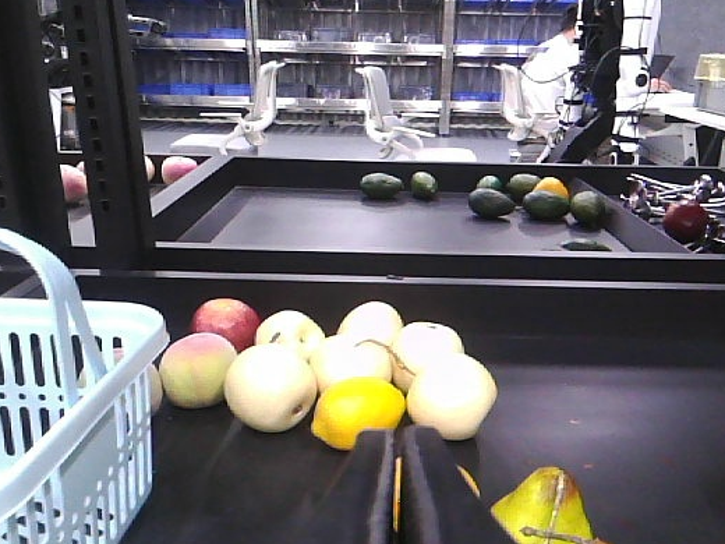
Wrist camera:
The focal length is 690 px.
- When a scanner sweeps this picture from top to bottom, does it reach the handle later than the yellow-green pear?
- no
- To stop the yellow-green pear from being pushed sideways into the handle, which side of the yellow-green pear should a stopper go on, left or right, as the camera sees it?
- left
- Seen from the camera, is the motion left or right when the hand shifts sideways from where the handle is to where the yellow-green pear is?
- right
